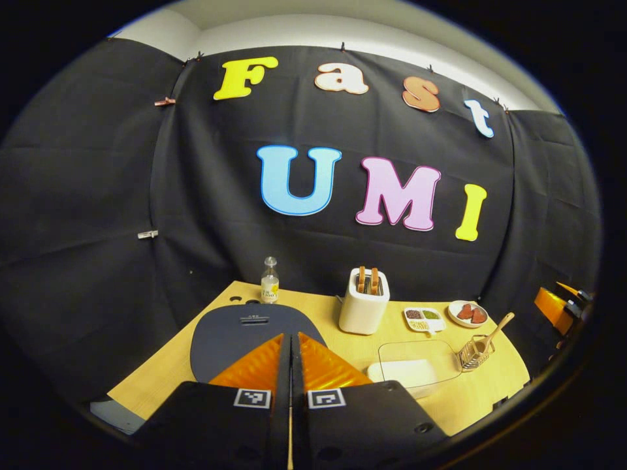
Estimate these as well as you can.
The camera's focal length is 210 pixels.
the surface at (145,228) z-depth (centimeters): 69
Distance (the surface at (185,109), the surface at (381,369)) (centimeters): 132
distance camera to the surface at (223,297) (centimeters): 70
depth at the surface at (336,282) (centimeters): 84
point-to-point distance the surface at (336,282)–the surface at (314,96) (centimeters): 88
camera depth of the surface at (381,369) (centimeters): 40
